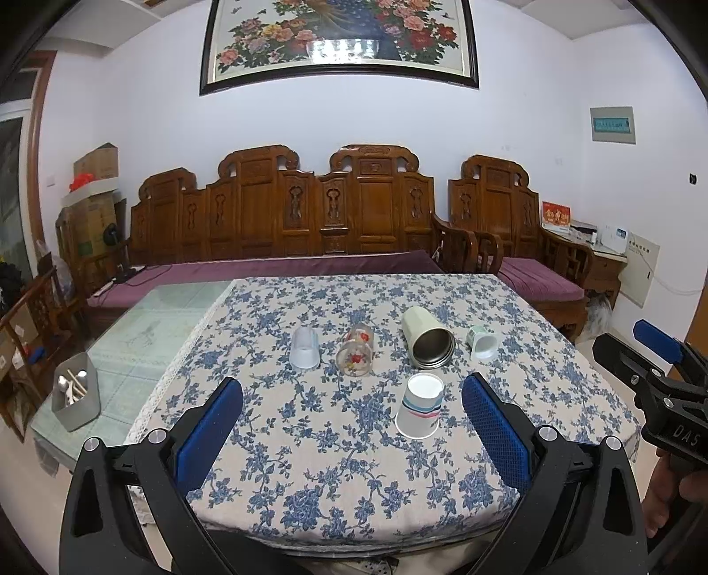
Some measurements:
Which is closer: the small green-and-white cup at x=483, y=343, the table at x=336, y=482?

the table

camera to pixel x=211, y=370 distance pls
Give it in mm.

approximately 495 millimetres

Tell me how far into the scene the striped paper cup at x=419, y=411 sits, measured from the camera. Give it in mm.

approximately 344 millimetres

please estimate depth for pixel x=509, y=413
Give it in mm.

approximately 78 millimetres

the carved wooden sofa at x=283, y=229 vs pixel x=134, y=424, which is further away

the carved wooden sofa at x=283, y=229

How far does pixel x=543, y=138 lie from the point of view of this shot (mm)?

approximately 1335 millimetres

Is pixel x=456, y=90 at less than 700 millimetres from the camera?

no

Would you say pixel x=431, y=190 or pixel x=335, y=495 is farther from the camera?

pixel x=431, y=190

